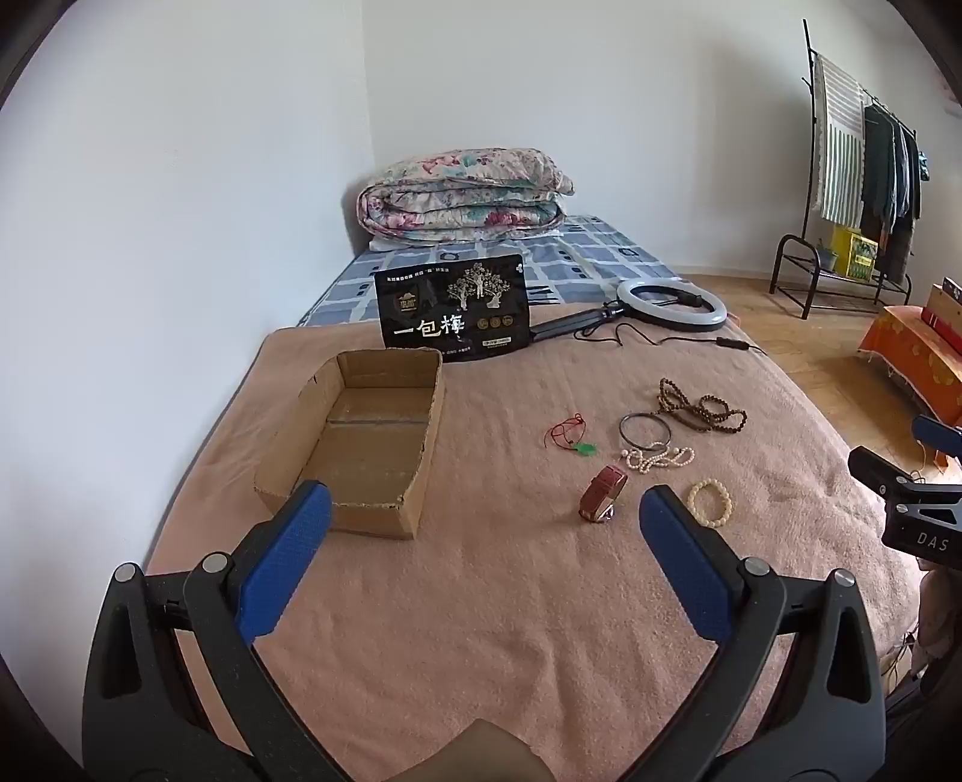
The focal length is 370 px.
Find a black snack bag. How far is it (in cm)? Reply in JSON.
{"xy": [466, 310], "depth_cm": 57.4}
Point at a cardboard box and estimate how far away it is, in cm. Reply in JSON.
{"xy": [359, 430], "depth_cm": 45.6}
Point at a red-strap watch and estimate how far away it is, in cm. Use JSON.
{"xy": [596, 506], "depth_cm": 30.8}
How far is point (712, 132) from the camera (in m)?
1.323
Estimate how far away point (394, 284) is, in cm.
54.4
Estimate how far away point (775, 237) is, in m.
1.610
